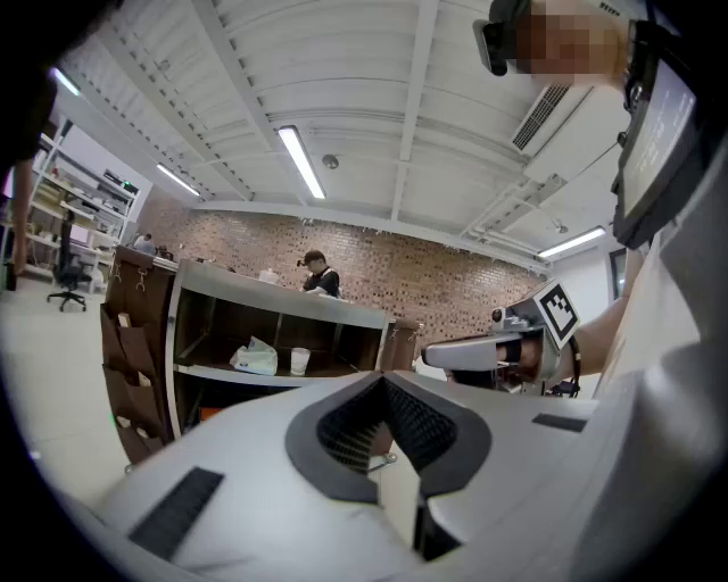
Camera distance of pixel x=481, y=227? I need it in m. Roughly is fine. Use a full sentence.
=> The distance from the camera to pixel x=481, y=227 is 2.4 meters.
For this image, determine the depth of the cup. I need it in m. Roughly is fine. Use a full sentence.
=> Along the camera's viewing axis, the cup is 0.6 meters out.
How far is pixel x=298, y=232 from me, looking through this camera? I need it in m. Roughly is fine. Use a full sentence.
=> The estimated depth of pixel x=298, y=232 from the camera is 2.7 meters.
